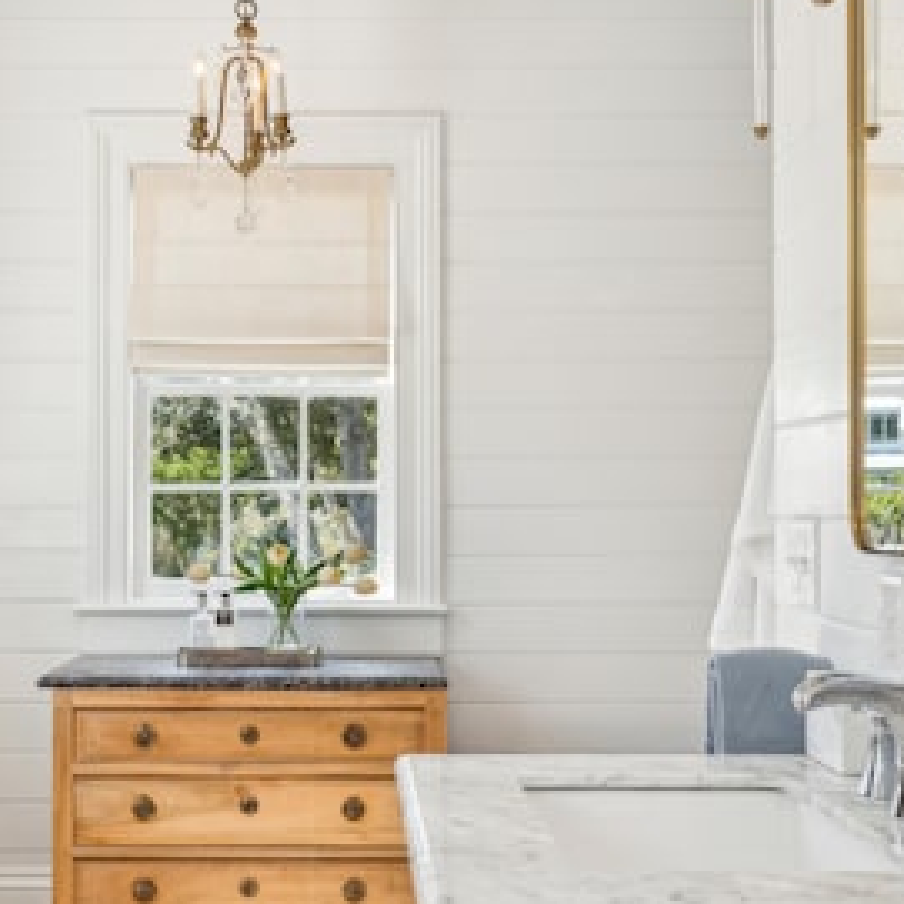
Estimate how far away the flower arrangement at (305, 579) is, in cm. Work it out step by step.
Edge pixels: (234, 579), (371, 579)
Actual size ≈ 34.3 cm
Size in pixels = 371 − 234 = 137 px
Focal length ≈ 1480 px
Distance from the camera = focal length × actual size / size in pixels = 1480 × 34.3 / 137 = 370.5 cm
